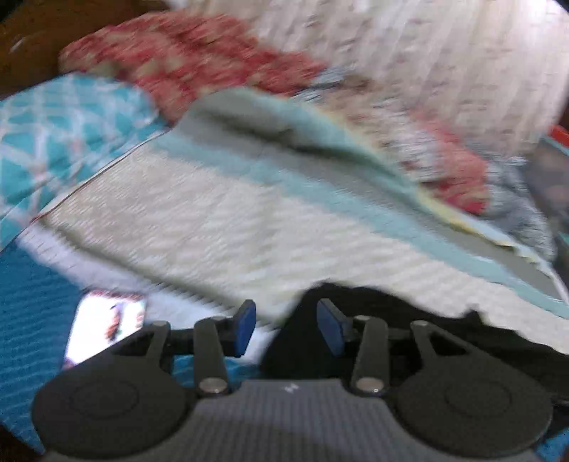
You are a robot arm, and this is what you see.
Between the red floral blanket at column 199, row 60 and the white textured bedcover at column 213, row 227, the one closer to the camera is the white textured bedcover.
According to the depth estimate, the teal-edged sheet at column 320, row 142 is 614 mm from the camera.
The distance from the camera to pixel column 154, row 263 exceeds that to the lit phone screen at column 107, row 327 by 77 mm.
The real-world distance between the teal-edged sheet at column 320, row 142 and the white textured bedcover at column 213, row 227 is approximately 387 mm.
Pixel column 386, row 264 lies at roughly 410 mm from the camera.
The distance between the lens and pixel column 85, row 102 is 359 mm.
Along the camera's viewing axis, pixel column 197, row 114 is 569 mm out.
